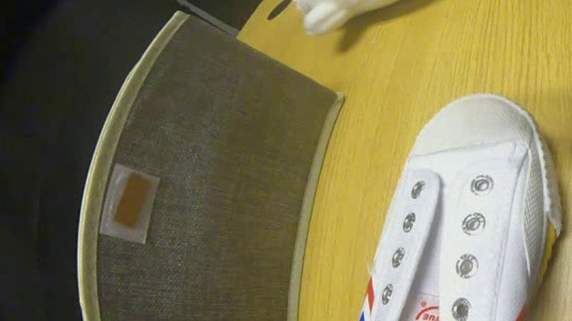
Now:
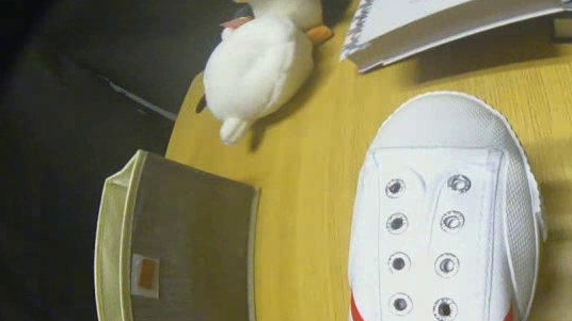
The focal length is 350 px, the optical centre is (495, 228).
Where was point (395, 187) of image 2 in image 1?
moved
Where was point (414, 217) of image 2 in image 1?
moved
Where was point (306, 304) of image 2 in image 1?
hidden
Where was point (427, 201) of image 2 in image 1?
moved
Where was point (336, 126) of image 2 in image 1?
[488, 29]
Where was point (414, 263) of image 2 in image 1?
moved
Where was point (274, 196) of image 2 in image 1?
[364, 110]
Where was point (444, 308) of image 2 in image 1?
moved
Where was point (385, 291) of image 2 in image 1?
moved
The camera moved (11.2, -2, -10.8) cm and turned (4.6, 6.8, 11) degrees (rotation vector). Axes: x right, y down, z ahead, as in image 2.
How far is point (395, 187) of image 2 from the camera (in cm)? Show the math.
Same point in image 1: it moved, so can't triangulate
Estimated depth ≈ 13.1 cm
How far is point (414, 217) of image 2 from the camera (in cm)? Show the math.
Same point in image 1: it moved, so can't triangulate
Estimated depth ≈ 12.8 cm
